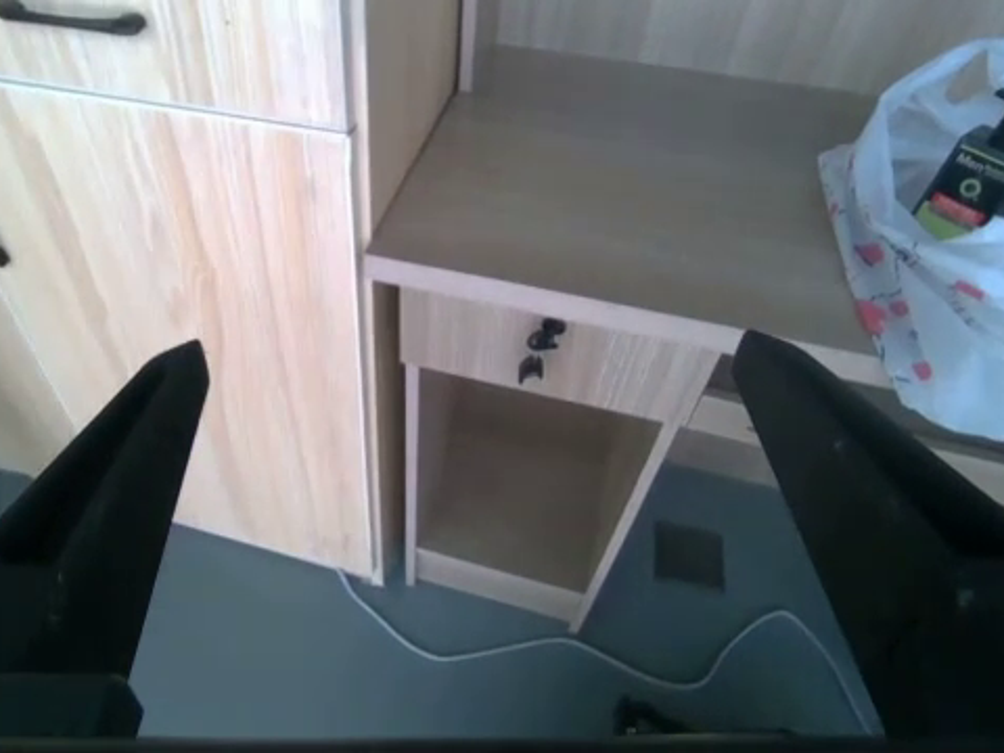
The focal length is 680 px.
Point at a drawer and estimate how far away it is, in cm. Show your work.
Pixel: (639, 375)
Endpoints: (401, 326), (700, 388)
Span in the image = √((700 − 401)² + (388 − 326)²) = 305 px
True span ≈ 26.6 cm
Distance from the camera = focal length × true span / span in the image = 680 × 26.6 / 305 = 59.3 cm
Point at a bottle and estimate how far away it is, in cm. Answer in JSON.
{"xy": [996, 166], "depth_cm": 51.8}
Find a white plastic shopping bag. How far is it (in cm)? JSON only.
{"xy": [963, 300], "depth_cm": 44.6}
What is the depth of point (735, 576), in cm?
104.3
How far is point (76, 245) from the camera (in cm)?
64.9
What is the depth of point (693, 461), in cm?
115.3
